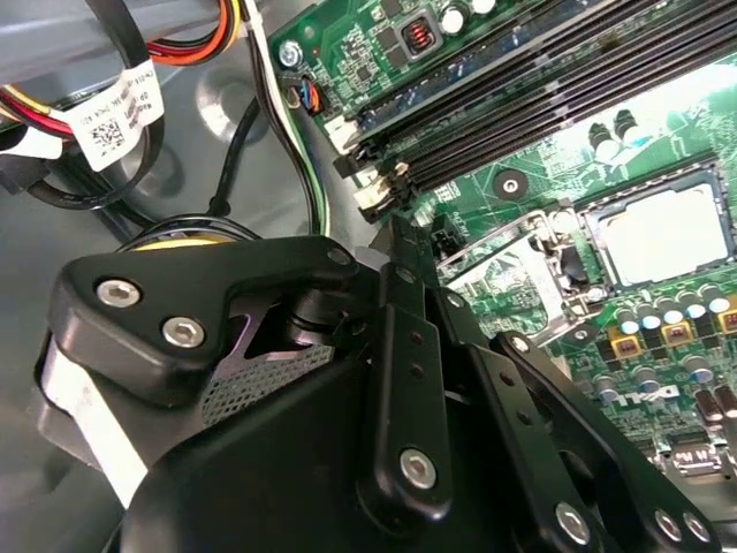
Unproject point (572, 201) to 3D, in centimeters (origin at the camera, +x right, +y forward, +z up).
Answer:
(7.2, 15.8, 2.5)

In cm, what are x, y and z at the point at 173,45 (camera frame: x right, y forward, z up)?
(-5.3, 12.3, 6.2)

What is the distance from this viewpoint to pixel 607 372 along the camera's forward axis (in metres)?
0.20

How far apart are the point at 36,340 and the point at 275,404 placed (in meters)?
0.14

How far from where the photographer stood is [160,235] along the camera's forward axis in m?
0.13

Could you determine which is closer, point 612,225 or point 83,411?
point 83,411

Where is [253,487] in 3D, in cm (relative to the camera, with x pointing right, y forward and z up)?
(-1.4, 5.7, -2.7)

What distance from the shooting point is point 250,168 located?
188 millimetres

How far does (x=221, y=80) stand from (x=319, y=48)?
0.05 meters

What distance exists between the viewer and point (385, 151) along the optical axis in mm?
153

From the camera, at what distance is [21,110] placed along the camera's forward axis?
0.10 metres

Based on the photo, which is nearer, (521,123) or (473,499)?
(473,499)

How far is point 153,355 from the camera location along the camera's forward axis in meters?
0.07

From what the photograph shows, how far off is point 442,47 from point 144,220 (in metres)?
0.15

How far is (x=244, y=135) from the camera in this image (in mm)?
177

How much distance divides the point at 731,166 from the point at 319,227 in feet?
0.45

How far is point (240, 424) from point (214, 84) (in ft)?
0.48

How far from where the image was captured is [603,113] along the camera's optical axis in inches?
5.48

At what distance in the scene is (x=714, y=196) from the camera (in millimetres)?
142

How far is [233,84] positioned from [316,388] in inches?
5.35

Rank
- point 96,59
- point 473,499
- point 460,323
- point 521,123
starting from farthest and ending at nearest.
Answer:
point 521,123
point 460,323
point 96,59
point 473,499

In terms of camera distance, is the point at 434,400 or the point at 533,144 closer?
the point at 434,400

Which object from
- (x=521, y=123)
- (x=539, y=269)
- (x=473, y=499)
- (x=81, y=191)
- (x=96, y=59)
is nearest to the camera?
(x=473, y=499)
